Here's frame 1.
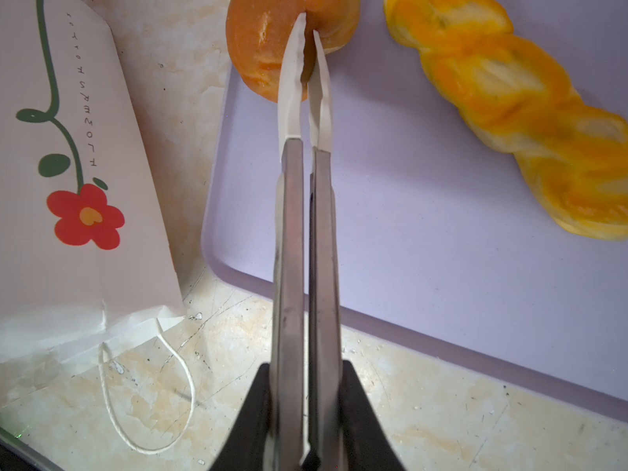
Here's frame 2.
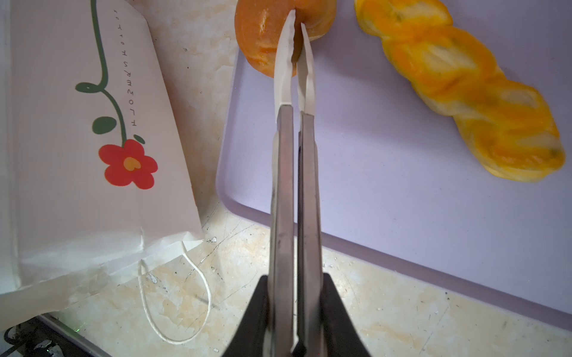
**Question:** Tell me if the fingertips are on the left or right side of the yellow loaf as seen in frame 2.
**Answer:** left

